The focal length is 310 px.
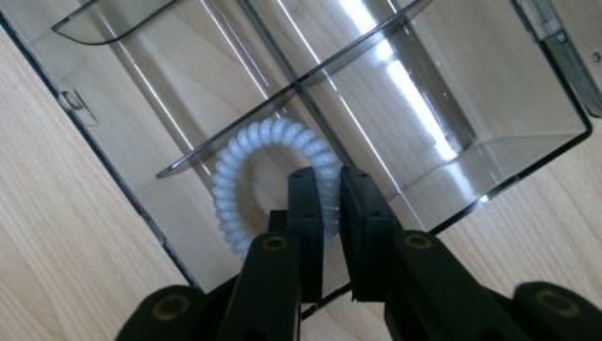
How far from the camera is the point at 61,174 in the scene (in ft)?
0.43

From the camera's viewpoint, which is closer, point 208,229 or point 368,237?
point 368,237

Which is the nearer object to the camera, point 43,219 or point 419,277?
point 419,277

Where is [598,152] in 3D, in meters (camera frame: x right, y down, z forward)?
(0.131, -0.008, 0.135)

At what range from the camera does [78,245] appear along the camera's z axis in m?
0.14

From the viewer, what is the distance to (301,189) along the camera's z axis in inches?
3.37

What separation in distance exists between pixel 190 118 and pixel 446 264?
0.11 m

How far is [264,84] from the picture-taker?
129 mm

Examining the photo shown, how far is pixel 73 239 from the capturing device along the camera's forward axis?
0.441 ft

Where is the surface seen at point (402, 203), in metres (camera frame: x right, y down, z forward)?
(0.042, 0.014, 0.126)

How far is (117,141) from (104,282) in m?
0.06

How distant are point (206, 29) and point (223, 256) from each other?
0.10 meters

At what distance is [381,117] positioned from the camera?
0.13 metres

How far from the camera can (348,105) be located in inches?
5.10

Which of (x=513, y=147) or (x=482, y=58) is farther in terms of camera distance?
(x=482, y=58)

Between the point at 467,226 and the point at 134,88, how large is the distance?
156mm

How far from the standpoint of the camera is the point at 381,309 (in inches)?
5.47
